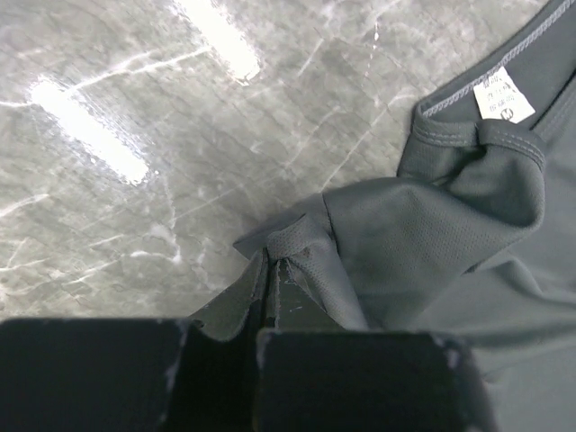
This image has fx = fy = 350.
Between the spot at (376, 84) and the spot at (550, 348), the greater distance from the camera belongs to the spot at (550, 348).
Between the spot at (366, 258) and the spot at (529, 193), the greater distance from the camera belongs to the spot at (366, 258).
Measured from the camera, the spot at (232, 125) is 16.7 cm away.
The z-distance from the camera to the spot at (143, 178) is 16.5 cm.
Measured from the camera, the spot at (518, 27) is 18.5 cm away.
